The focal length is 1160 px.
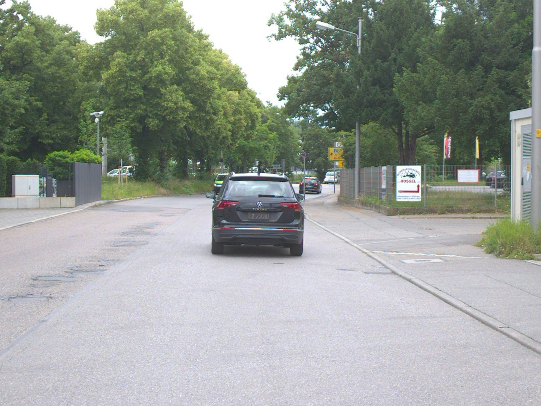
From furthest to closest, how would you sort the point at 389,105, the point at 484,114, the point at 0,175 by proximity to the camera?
the point at 389,105 > the point at 0,175 > the point at 484,114

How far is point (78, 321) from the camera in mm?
12138

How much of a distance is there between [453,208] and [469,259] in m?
19.2

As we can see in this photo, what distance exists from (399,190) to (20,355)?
33205 millimetres

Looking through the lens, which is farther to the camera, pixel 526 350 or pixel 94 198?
pixel 94 198

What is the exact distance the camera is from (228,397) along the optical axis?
8.07m

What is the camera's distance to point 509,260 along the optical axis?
67.9 feet

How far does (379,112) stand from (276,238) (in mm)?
28610

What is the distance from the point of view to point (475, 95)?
41.5m

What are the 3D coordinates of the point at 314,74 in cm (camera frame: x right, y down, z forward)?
(254, -739, 6723)

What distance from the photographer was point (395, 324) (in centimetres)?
1260

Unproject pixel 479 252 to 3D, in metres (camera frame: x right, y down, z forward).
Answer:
(4.04, 0.94, 22.51)

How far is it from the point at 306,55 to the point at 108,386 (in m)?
59.6

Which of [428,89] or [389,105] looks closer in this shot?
[428,89]

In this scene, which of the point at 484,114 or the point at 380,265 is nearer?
the point at 380,265

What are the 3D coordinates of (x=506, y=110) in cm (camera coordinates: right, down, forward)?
(828, -323, 4084)

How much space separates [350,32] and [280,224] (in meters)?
40.7

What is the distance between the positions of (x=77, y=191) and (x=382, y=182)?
524 inches

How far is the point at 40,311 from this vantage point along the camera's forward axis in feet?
42.4

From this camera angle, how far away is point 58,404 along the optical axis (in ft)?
25.7

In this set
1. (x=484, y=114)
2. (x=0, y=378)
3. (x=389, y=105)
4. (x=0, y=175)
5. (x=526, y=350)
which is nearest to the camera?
(x=0, y=378)

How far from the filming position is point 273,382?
28.8ft

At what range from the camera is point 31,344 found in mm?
10439
